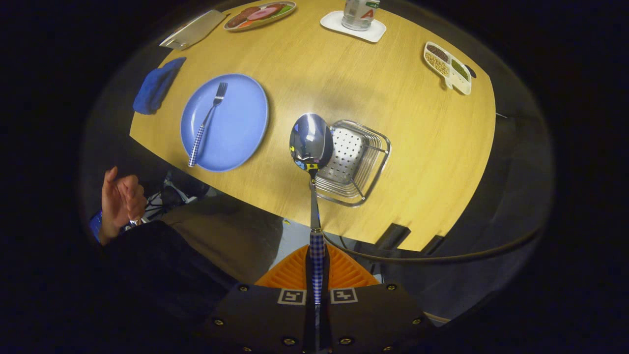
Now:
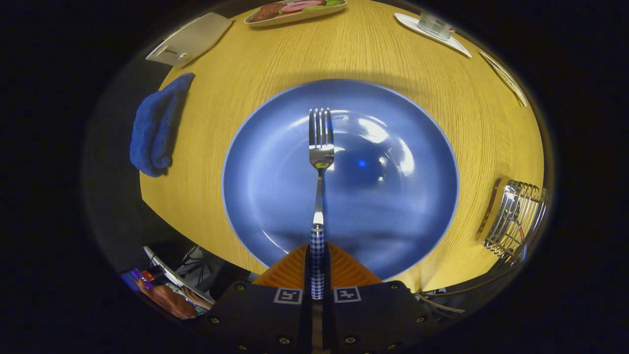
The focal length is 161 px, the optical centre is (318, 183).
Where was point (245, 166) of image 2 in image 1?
[192, 109]
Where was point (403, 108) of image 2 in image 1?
[250, 83]
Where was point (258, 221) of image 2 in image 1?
[190, 135]
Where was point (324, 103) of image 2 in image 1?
[224, 83]
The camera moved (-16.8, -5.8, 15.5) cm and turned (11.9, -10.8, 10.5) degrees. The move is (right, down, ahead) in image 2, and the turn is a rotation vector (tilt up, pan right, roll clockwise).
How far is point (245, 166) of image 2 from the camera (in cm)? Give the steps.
In image 1: (192, 109)
Lens distortion: too large to triangulate
Depth ≈ 13.9 cm
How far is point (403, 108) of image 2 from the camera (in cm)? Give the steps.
In image 1: (250, 83)
Lens distortion: too large to triangulate
Depth ≈ 10.3 cm
